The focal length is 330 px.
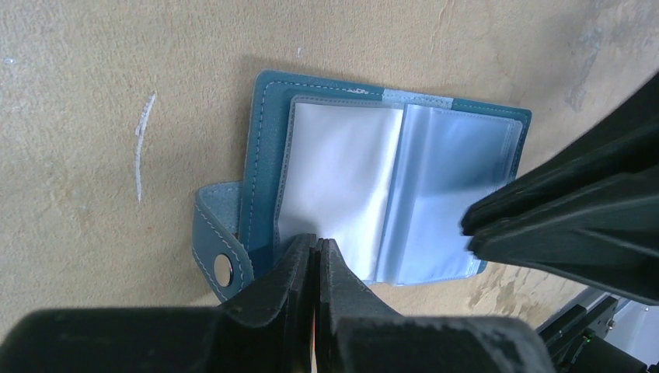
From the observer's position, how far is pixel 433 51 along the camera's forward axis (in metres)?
0.159

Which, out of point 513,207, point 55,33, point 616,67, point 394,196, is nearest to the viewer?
point 55,33

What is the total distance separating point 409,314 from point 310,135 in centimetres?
14.9

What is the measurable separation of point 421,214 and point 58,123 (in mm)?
154

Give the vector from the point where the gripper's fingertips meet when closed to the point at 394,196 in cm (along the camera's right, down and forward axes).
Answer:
(3.8, -2.0, 2.0)

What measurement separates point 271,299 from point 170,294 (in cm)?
7.1

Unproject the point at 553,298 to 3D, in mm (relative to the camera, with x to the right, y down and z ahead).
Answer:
(236, 118, 356)

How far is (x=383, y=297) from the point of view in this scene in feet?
0.658

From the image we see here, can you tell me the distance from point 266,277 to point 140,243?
0.054 metres

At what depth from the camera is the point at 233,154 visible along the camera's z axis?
0.124 m

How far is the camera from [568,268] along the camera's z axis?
0.139 metres

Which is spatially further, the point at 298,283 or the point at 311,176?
the point at 311,176

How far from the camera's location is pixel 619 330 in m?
0.529

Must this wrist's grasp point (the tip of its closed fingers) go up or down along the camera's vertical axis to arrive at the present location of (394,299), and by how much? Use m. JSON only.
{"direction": "down", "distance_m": 0.044}

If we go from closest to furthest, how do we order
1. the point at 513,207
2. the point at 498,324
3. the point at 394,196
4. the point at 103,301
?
the point at 498,324 → the point at 103,301 → the point at 513,207 → the point at 394,196

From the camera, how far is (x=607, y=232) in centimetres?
12.7

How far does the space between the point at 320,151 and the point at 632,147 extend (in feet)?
0.397

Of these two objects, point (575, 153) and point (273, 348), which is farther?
point (575, 153)

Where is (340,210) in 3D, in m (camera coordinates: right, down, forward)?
(0.003, 0.009, 0.154)

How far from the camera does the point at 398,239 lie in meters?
0.178

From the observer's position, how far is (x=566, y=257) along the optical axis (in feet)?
0.452

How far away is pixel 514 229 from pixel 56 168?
0.514 feet

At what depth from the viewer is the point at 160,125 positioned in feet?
0.357

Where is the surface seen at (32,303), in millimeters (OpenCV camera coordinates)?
(-97, 36, 106)

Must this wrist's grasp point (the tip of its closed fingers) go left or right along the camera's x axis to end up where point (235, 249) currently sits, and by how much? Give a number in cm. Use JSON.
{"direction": "left", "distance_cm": 2.2}

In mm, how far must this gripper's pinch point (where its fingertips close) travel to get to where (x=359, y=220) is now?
26

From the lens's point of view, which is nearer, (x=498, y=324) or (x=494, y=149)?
(x=498, y=324)
